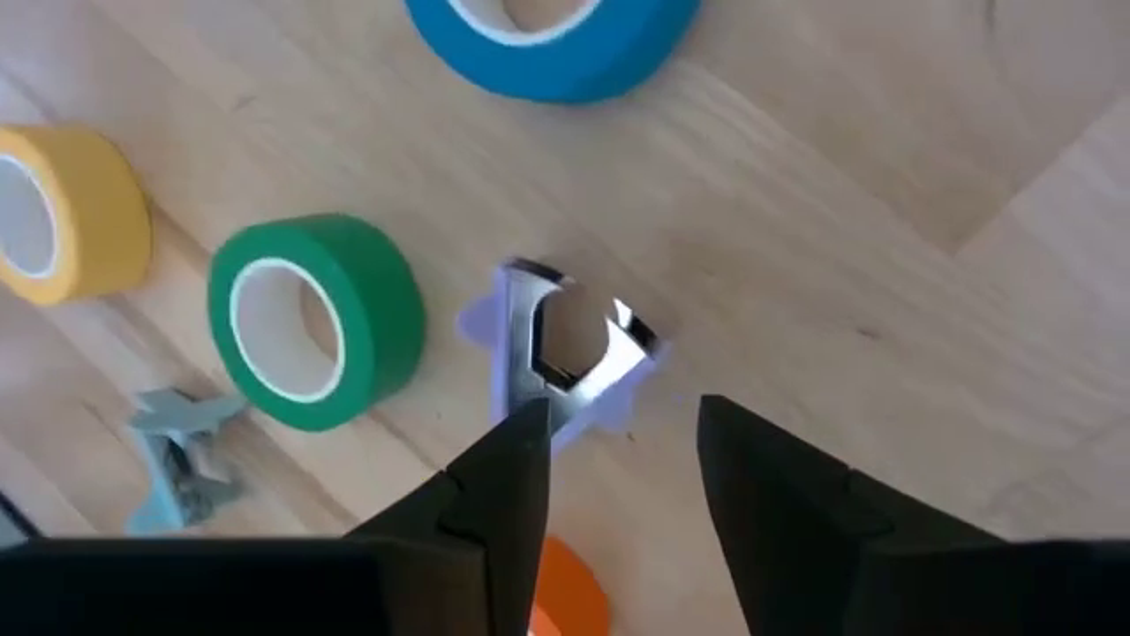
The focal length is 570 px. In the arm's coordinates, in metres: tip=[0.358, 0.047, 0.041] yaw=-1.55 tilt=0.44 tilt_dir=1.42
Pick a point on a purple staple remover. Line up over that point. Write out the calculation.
Purple staple remover: pixel (521, 354)
Spot straight below the gripper: (681, 347)
Error right in the picture ≈ -0.035 m
Error up in the picture ≈ 0.000 m
Picture right, in the arm's axes = (cos(yaw), sin(yaw)) = (cos(-1.55), sin(-1.55)) = (0.021, -1.000)
Picture up, in the arm's axes = (-sin(yaw), cos(yaw)) = (1.000, 0.021)
Move = error right × picture right + error up × picture up = -0.035 × (0.021, -1.000) + 0.000 × (1.000, 0.021) = (-0.001, 0.035) m
Target = tip + move = (0.358, 0.047) + (-0.001, 0.035) = (0.357, 0.082) m
Length of the move = √((-0.001)² + 0.035²) = 0.035 m
Lined up before moving (within 0.02 m)? 0.035 ≥ 0.02, so no
